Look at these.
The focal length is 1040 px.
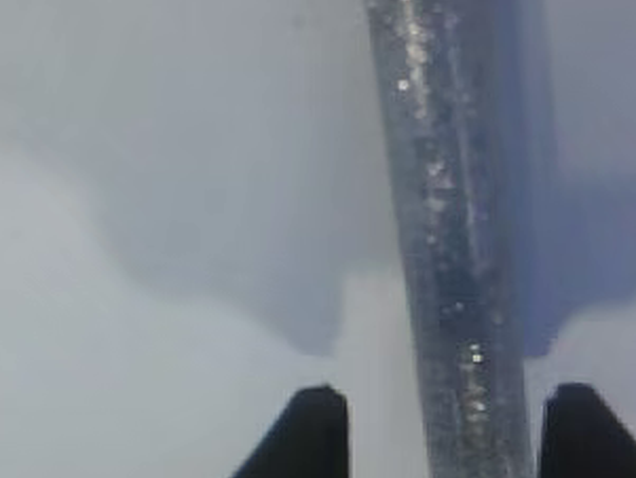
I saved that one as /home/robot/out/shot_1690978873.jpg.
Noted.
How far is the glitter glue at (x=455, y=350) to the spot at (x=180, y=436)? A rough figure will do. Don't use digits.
Four centimetres
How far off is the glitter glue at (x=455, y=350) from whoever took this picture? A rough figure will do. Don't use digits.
Thirteen centimetres
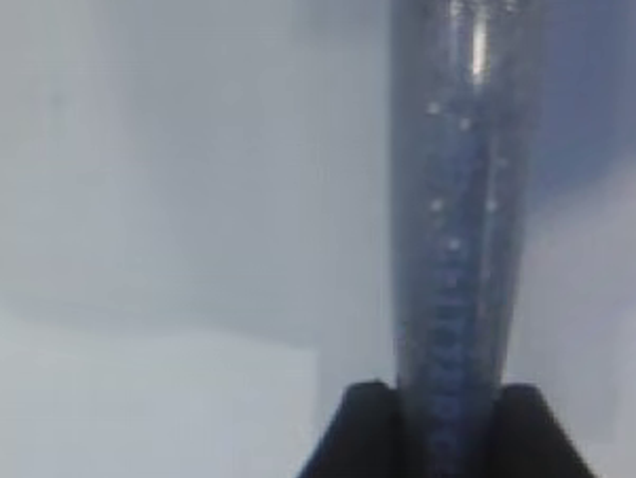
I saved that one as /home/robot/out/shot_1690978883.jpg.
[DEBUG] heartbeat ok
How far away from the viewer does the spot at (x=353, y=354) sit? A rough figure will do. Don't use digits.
Fifteen centimetres
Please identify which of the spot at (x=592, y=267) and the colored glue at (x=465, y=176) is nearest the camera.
The colored glue at (x=465, y=176)
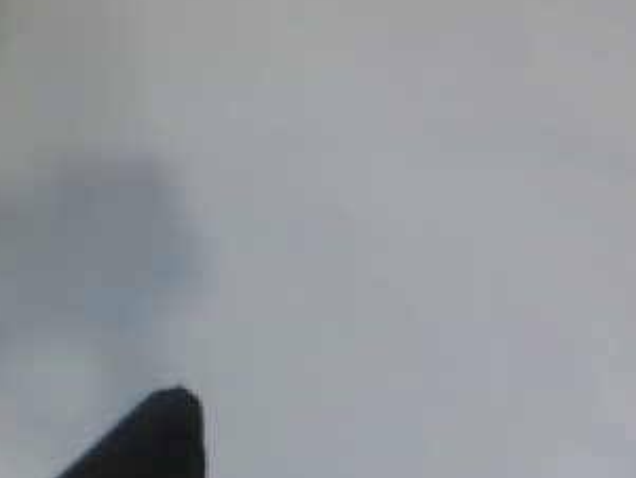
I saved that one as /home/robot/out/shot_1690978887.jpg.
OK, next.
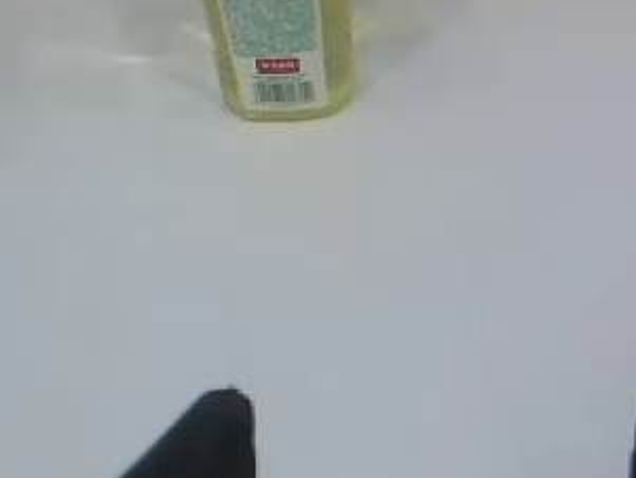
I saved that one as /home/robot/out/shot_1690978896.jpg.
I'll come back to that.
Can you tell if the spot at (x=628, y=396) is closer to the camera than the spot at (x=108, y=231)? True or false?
True
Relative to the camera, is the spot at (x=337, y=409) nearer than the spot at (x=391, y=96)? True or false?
True
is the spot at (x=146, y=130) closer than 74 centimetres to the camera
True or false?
True
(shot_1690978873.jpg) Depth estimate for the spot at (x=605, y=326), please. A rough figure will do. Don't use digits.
Fourteen centimetres
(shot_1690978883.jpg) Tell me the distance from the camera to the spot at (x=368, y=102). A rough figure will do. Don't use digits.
Thirteen centimetres
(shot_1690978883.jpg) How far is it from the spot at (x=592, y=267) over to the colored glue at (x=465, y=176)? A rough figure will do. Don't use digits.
Five centimetres
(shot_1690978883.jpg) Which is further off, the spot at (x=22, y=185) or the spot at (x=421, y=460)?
The spot at (x=22, y=185)
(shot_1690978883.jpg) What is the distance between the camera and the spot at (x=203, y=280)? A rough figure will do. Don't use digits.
Fourteen centimetres
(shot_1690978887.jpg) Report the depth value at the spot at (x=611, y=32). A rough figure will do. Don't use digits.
Thirty-nine centimetres
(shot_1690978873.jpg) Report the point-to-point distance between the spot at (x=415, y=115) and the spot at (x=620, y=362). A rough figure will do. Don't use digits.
Five centimetres
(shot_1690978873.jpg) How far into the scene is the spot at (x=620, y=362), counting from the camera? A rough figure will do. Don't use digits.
Fourteen centimetres
